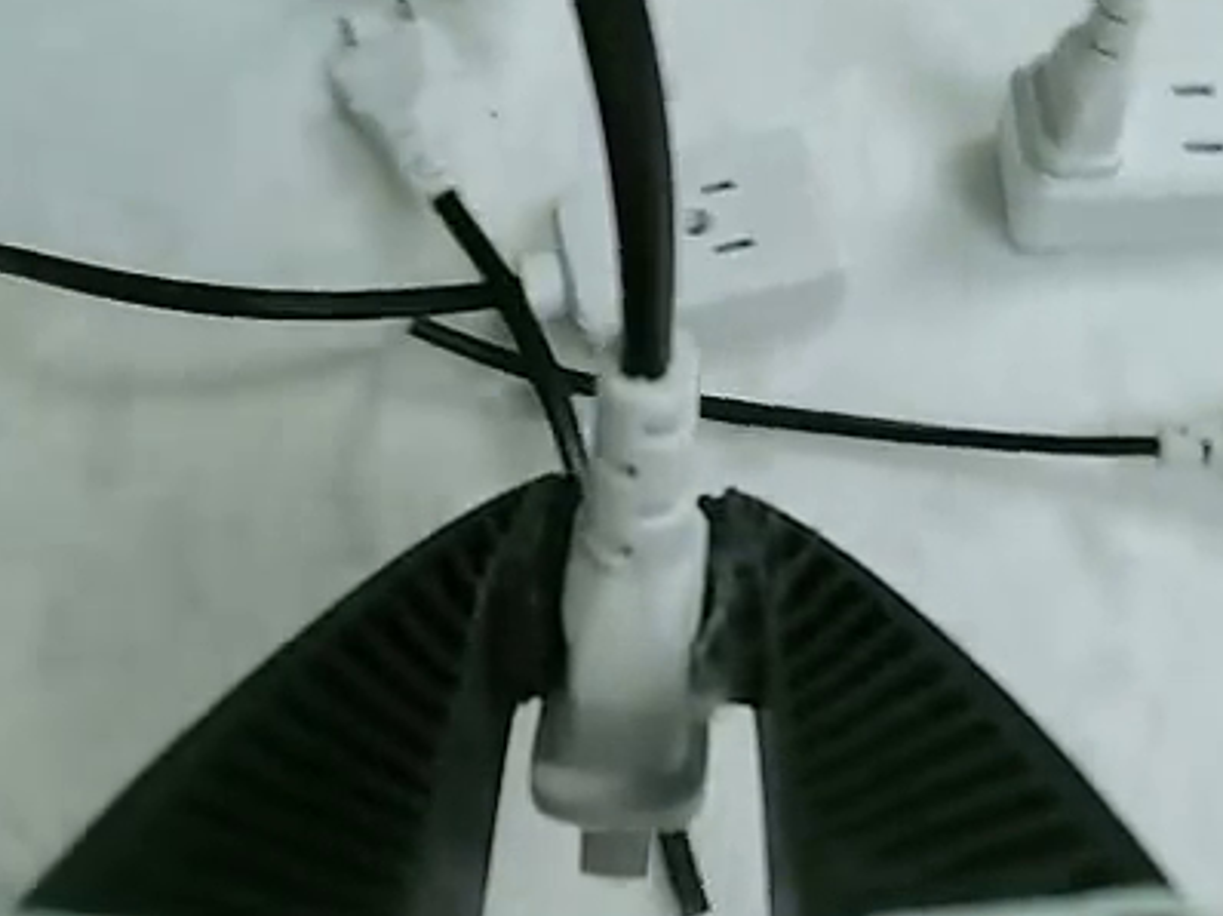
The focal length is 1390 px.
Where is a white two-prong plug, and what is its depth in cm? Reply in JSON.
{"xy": [1116, 155], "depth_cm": 22.8}
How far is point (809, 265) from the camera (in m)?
0.229
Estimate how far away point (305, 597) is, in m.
0.231
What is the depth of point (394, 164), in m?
0.268
